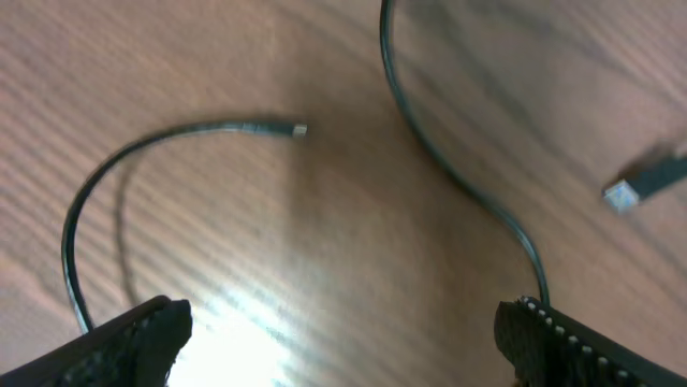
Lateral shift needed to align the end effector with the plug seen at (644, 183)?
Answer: right by 16.9 cm
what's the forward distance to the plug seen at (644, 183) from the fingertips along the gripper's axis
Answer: 10.7 cm
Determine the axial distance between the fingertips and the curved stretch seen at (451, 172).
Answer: 10.8 cm
